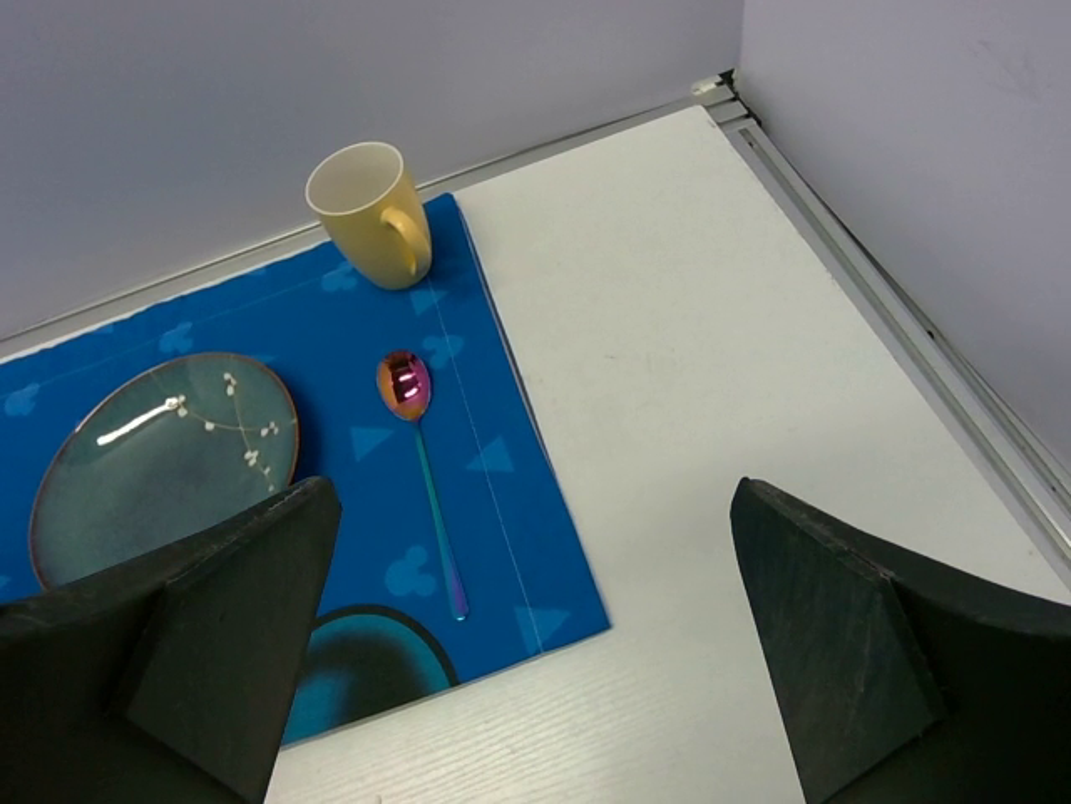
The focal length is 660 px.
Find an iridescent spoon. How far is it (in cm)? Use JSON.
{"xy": [404, 377], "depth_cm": 49.2}
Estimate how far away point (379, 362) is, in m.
0.502
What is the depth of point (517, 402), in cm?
48.3
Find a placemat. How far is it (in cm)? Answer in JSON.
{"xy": [389, 645], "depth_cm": 40.9}
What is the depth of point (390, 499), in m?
0.462
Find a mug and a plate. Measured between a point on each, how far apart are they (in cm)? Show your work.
Mug: at (358, 191), depth ≈ 53.1 cm
Plate: at (191, 443), depth ≈ 51.9 cm
Difference across the image ≈ 24.0 cm
Depth difference = 53.1 - 51.9 = 1.2 cm
Total distance = √(difference across the image² + depth difference²) = √(24.0² + 1.2²) = 24.0 cm
